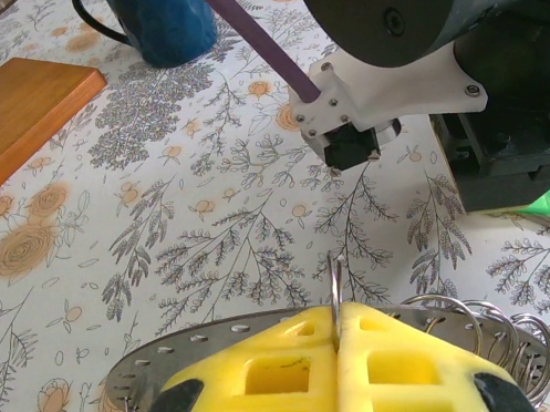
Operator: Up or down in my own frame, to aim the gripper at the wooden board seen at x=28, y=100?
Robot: down
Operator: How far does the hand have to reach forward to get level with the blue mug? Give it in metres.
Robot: 0.34 m
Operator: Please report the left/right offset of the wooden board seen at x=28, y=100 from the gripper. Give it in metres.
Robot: 0.28 m to the left
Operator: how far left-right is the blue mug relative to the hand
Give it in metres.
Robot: 0.15 m to the left
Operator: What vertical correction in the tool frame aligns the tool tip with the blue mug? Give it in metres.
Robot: 0.02 m up
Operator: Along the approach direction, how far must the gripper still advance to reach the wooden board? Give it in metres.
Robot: 0.31 m
